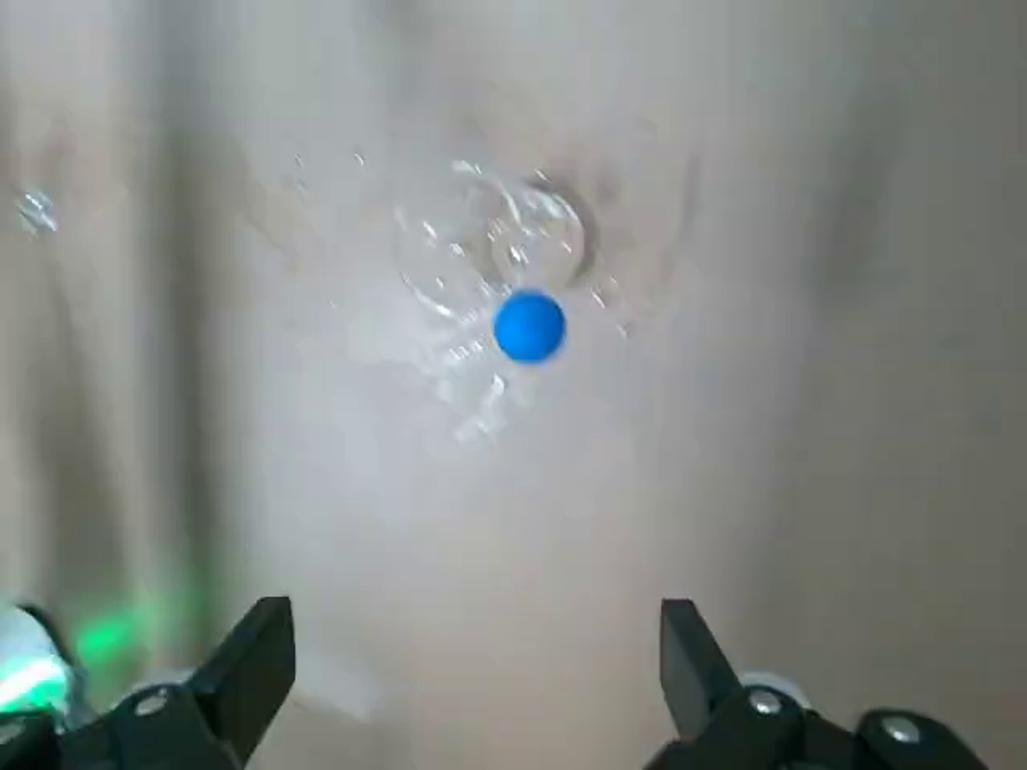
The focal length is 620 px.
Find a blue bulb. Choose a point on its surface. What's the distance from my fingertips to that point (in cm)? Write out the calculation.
Where the fingertips would meet: at (481, 605), depth ≈ 15.6 cm
Blue bulb: at (530, 328), depth ≈ 28.9 cm
Forward = object depth - fingertip depth = 28.9 - 15.6 = 13.3 cm
Right of the fingertips ≈ 1.5 cm
Down from the fingertips ≈ -8.2 cm
Distance = sqrt(forward^2 + right^2 + down^2) = sqrt(13.3^2 + 1.5^2 + (-8.2)^2) = 15.7 cm
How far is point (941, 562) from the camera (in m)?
0.409
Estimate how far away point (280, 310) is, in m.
0.611
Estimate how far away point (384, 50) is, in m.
0.513
